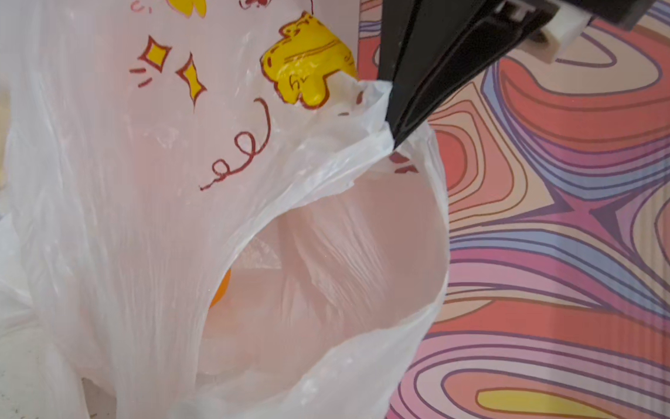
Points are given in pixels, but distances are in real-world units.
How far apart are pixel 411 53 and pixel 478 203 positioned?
0.473 m

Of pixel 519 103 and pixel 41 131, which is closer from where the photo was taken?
pixel 41 131

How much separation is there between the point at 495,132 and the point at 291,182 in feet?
1.705

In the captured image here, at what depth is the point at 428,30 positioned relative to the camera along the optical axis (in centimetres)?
17.2

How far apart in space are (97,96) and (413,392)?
1.911 feet

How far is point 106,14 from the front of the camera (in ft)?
0.567

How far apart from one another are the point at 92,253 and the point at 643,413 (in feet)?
1.954

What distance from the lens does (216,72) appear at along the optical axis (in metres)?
0.198

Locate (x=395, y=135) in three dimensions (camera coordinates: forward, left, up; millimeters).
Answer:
(188, -24, 29)

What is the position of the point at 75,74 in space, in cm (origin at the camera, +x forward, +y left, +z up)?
(15.8, 11.4, 5.6)

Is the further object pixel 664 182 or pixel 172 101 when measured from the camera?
pixel 664 182

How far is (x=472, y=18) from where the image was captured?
16.9 centimetres

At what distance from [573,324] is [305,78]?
496 mm

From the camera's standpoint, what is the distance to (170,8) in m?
0.194

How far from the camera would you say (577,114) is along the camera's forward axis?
1.930ft

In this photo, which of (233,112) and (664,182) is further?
(664,182)

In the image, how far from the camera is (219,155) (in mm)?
183

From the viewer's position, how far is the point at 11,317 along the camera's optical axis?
20.8 cm

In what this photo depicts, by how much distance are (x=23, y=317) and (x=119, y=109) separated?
15.9cm

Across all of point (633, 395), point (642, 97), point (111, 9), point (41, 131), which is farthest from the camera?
point (642, 97)

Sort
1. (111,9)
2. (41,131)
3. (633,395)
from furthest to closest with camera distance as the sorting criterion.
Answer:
1. (633,395)
2. (111,9)
3. (41,131)

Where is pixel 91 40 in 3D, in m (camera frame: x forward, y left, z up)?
(0.166, 0.110, 0.071)

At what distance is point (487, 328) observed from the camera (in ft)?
1.915
